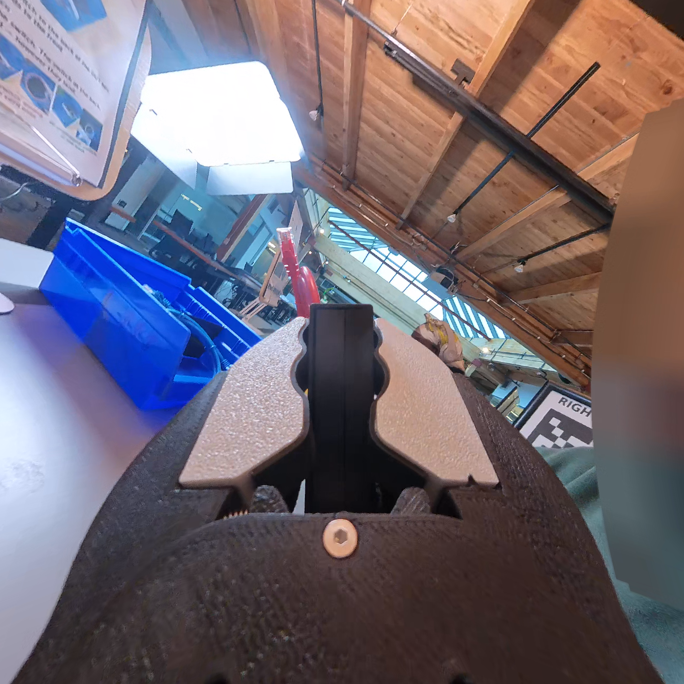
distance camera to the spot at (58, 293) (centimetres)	37
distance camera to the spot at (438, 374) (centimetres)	9
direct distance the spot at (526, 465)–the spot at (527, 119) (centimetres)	353
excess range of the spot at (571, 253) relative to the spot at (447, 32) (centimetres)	130
